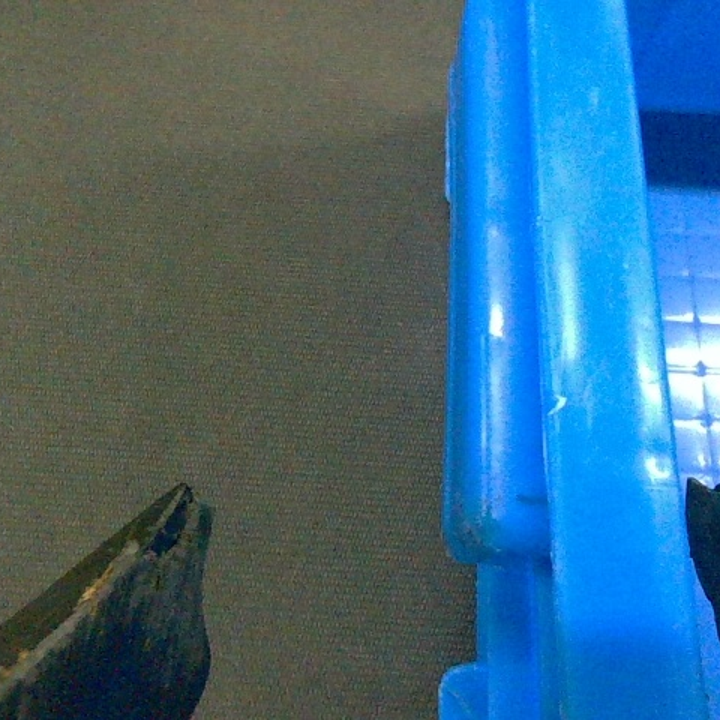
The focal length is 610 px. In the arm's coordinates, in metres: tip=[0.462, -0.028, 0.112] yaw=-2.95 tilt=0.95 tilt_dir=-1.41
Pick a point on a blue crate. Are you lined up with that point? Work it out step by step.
Blue crate: at (588, 404)
Where the gripper would land, going straight down: (455, 512)
Error right in the image ≈ 0.012 m
Error up in the image ≈ 0.006 m
Image right, in the arm's axes = (cos(yaw), sin(yaw)) = (cos(-2.95), sin(-2.95)) = (-0.982, -0.190)
Image up, in the arm's axes = (-sin(yaw), cos(yaw)) = (0.190, -0.982)
Move = error right × image right + error up × image up = 0.012 × (-0.982, -0.190) + 0.006 × (0.190, -0.982) = (-0.011, -0.008) m
Target = tip + move = (0.462, -0.028) + (-0.011, -0.008) = (0.451, -0.036) m
Length of the move = √((-0.011)² + (-0.008)²) = 0.014 m
Lined up (within 0.02 m)? 0.014 < 0.02, so yes
